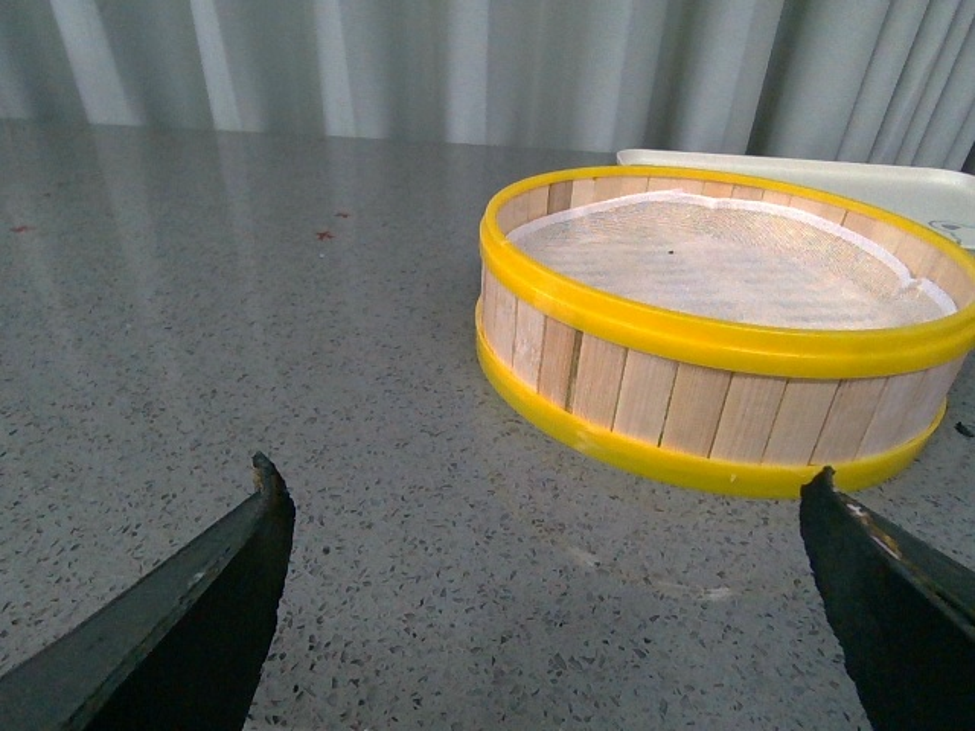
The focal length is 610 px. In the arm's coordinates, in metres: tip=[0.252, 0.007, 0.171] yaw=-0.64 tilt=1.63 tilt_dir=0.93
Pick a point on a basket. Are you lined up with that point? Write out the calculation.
Basket: at (689, 399)
Going straight down, the gripper lands: below the picture
Error right in the picture ≈ 0.062 m
Error up in the picture ≈ 0.100 m
Picture right, in the arm's axes = (cos(yaw), sin(yaw)) = (cos(-0.64), sin(-0.64)) = (0.802, -0.597)
Picture up, in the arm's axes = (-sin(yaw), cos(yaw)) = (0.597, 0.802)
Move = error right * picture right + error up * picture up = 0.062 * (0.802, -0.597) + 0.100 * (0.597, 0.802) = (0.109, 0.043) m
Target = tip + move = (0.252, 0.007) + (0.109, 0.043) = (0.361, 0.050) m
Distance to move = sqrt(0.109^2 + 0.043^2) = 0.117 m
Lined up (within 0.02 m)? 0.117 >= 0.02, so no
